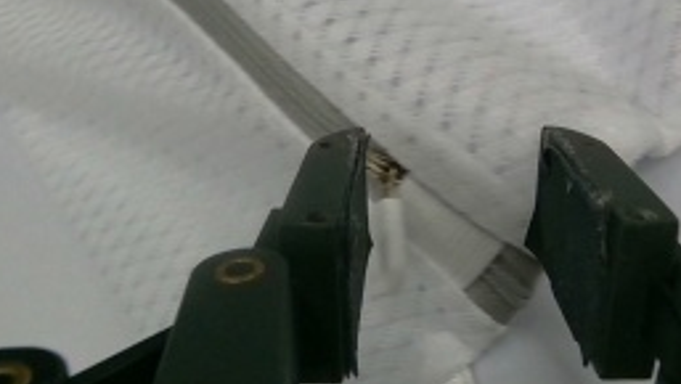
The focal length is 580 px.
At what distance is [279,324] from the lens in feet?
0.205

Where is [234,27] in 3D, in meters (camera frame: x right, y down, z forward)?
(-0.030, -0.048, 0.170)

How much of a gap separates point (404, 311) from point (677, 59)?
0.089m

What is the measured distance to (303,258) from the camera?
0.075 metres

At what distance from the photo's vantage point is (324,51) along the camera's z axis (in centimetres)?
14.5

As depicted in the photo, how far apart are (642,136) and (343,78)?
0.070 m

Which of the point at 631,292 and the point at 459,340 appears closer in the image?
the point at 631,292

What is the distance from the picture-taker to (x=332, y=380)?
0.253 feet

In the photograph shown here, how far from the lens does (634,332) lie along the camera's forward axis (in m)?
0.071

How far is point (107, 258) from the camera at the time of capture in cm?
16.7

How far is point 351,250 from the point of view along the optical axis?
0.253 ft

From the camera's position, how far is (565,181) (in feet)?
0.272

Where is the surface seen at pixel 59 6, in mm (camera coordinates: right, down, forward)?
(-95, -64, 208)

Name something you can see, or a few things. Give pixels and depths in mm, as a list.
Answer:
- zipper strip [189,11]: 180 mm

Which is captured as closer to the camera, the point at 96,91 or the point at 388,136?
the point at 388,136

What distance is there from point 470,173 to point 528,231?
0.016 metres

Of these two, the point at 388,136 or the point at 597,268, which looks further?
the point at 388,136

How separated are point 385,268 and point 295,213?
0.049 meters
